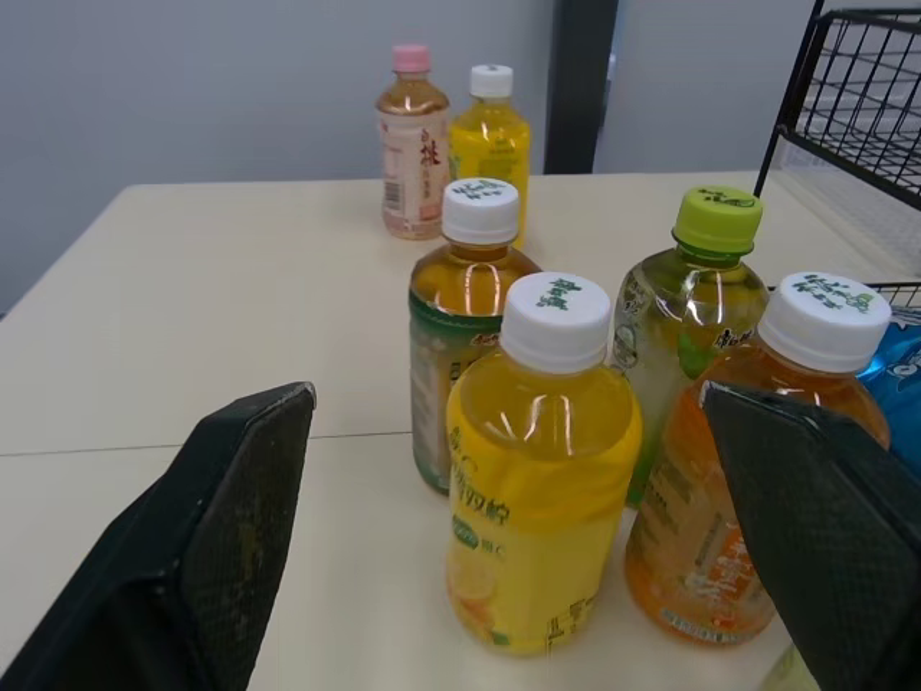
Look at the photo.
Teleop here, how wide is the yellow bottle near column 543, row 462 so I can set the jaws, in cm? 5.5 centimeters
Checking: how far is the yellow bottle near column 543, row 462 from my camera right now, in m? 0.162 meters
